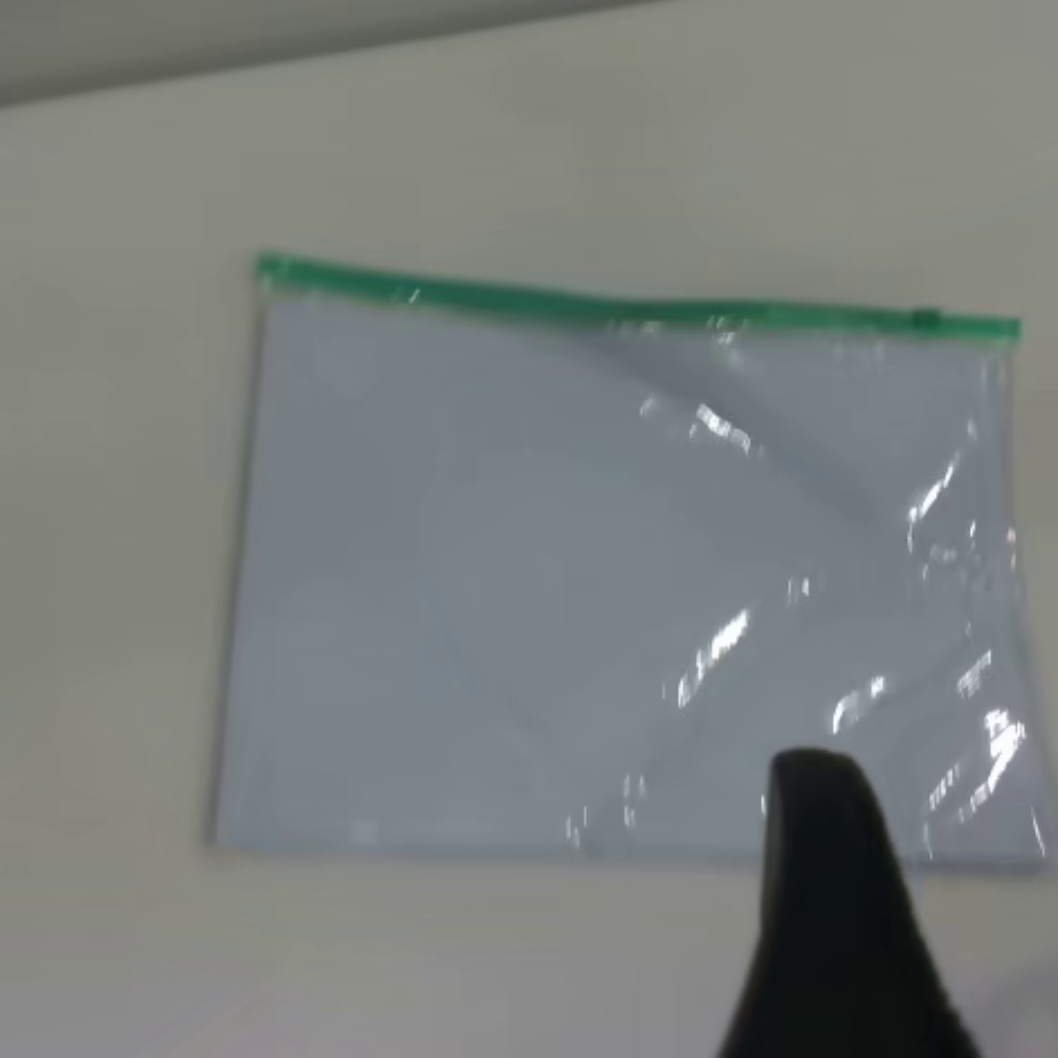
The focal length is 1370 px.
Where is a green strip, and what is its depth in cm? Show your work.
Location: (277, 270)
Edge pixels: (258, 274), (1019, 338)
Apparent span = √((1019 - 258)² + (338 - 274)²) = 764 px
Real span ≈ 31.5 cm
Distance = focal length · real span / apparent span = 1370 · 31.5 / 764 = 56.5 cm
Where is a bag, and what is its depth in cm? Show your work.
Location: (587, 553)
Edge pixels: (244, 551), (1021, 611)
Apparent span = √((1021 - 244)² + (611 - 551)²) = 779 px
Real span ≈ 29.5 cm
Distance = focal length · real span / apparent span = 1370 · 29.5 / 779 = 51.9 cm
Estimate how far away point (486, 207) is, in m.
0.589
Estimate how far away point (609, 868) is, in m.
0.484
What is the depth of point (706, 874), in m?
0.491
